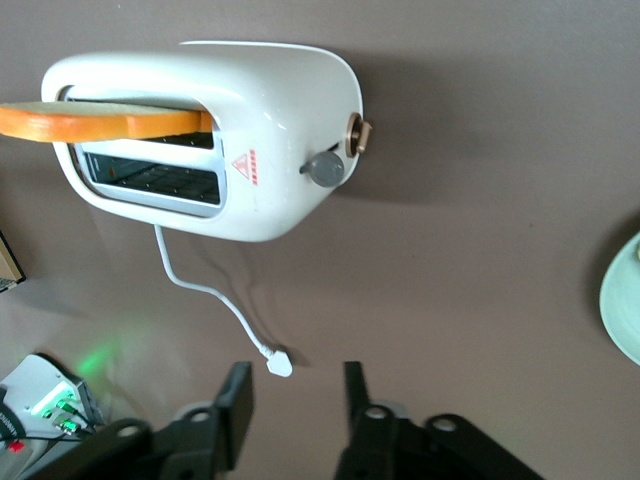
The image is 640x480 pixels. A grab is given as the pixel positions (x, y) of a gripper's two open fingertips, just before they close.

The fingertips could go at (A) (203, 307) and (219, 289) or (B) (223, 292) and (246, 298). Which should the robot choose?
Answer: B

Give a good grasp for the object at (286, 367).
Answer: [[235, 320], [253, 303]]

